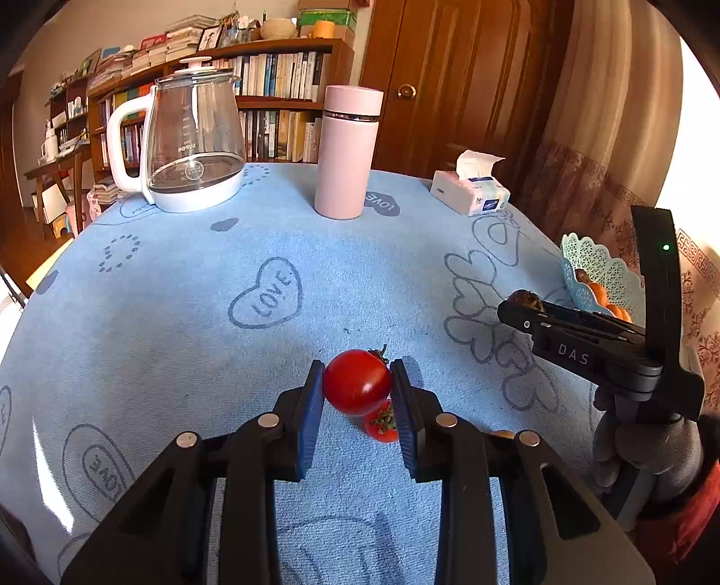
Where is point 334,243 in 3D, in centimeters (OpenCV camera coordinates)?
(-2.5, -5.7, 28.9)

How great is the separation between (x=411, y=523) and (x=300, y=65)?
1.216 m

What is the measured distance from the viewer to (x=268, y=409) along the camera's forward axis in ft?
0.496

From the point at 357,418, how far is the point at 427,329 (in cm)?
9.8

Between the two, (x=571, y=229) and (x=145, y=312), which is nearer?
(x=145, y=312)

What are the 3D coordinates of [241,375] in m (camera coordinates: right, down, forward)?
(-0.075, 0.051, 0.164)

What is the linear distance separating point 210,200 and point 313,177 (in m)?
0.178

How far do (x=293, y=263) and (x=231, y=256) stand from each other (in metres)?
0.062

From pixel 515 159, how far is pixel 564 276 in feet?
3.372

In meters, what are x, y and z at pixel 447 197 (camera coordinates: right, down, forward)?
(0.152, -0.168, 0.429)

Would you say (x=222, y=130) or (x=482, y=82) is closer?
(x=222, y=130)

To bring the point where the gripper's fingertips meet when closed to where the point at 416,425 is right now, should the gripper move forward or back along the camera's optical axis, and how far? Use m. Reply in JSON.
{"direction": "back", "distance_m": 0.056}

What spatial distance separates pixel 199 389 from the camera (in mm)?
149

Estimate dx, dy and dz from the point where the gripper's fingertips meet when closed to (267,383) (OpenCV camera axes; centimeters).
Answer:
(-5.7, 2.0, 3.4)

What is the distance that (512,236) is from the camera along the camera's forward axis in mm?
387

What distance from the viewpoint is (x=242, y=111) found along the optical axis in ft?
2.944

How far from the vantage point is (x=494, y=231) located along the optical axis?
1.258 feet

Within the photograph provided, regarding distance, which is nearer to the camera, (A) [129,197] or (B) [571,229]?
(A) [129,197]

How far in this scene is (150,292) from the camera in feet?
0.629

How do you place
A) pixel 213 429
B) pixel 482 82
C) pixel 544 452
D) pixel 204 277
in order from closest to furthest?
pixel 544 452 → pixel 213 429 → pixel 204 277 → pixel 482 82

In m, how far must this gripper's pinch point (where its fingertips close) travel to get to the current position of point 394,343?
0.080

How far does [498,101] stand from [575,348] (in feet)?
4.037

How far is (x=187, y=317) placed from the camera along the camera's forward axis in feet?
0.609

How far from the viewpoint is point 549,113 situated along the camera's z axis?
2.500 feet

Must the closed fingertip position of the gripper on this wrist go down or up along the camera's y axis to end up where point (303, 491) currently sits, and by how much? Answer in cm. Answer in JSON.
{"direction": "down", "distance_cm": 6.9}

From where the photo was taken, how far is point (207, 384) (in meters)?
0.153

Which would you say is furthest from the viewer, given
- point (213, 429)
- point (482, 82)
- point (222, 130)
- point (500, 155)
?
point (500, 155)
